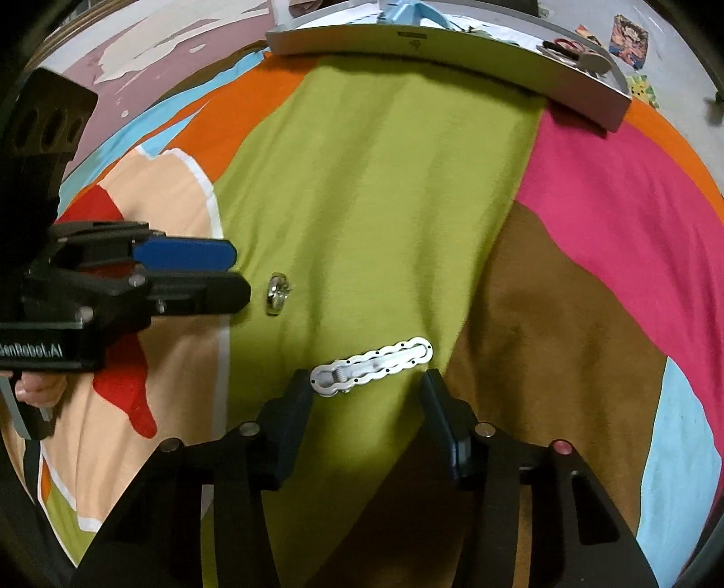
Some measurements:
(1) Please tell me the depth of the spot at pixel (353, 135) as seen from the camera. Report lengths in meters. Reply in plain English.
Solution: Seen from the camera, the spot at pixel (353, 135) lies at a depth of 0.159 meters.
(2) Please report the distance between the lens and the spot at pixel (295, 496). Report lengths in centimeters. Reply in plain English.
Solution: The camera sees the spot at pixel (295, 496) at a depth of 9.4 centimeters.
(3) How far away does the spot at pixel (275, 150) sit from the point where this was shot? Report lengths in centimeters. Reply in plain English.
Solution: In this image, the depth of the spot at pixel (275, 150) is roughly 16.9 centimeters.
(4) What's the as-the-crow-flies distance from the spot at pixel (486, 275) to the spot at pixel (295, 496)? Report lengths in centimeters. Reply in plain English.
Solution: From the spot at pixel (486, 275) to the spot at pixel (295, 496) it is 13.4 centimeters.
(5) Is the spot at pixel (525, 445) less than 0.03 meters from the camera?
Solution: No
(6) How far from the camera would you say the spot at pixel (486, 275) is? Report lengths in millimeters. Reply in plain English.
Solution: In camera coordinates, the spot at pixel (486, 275) has a depth of 126 millimeters.
